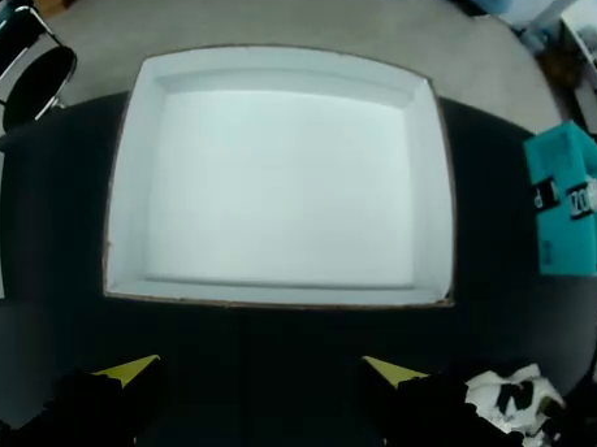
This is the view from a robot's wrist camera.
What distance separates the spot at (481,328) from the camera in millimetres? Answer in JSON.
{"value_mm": 373}
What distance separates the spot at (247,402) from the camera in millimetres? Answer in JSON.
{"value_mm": 314}
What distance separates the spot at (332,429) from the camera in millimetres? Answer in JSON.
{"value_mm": 322}
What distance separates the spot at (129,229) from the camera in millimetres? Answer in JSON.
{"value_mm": 274}
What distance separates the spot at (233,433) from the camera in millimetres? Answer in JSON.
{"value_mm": 304}
